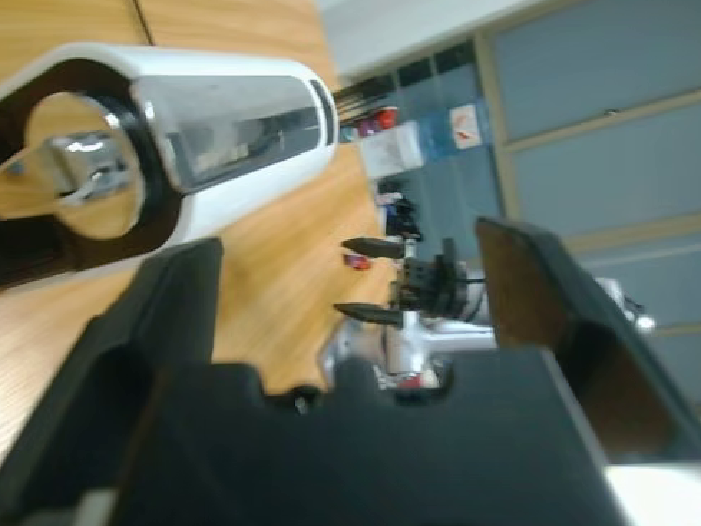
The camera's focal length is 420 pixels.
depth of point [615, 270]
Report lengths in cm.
206 centimeters
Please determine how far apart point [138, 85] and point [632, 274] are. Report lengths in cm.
235 centimeters
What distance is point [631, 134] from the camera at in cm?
187 centimeters
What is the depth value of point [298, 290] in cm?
68 centimeters
